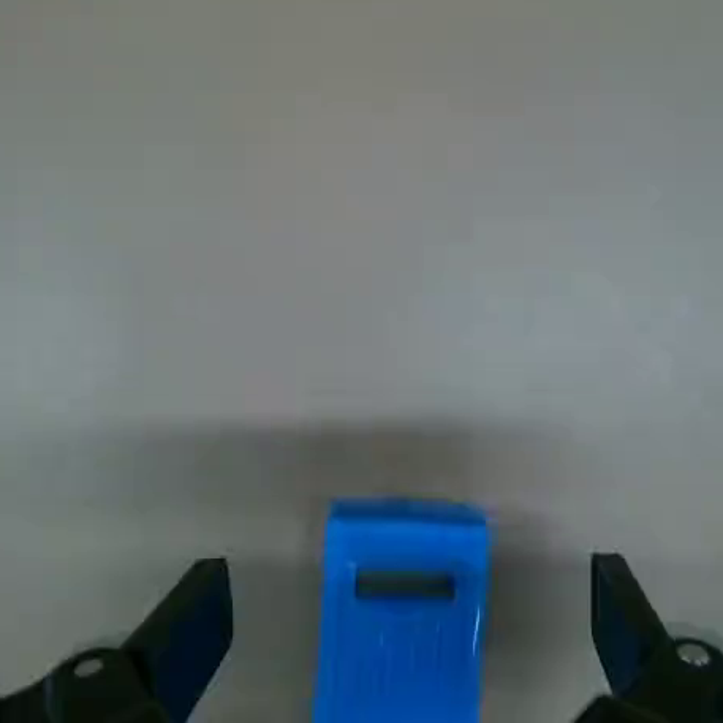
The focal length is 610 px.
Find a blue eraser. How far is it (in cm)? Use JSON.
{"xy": [407, 564], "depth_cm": 18.1}
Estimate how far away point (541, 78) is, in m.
0.230
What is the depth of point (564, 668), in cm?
21.3
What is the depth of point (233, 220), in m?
0.230
